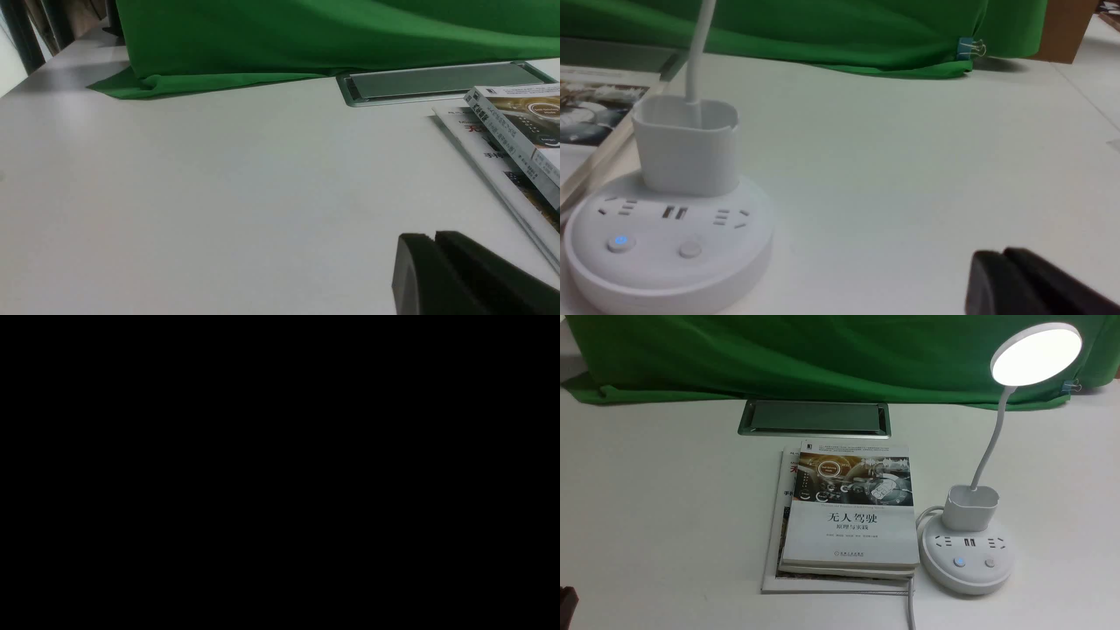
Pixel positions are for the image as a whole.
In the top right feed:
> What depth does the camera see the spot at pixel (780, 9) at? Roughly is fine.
60 centimetres
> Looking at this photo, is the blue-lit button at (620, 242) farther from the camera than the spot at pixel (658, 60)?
no
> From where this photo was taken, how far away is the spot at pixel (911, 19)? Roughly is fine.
61 centimetres
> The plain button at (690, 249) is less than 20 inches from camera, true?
yes
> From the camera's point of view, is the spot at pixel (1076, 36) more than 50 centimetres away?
yes
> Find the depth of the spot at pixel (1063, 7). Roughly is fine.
70 centimetres
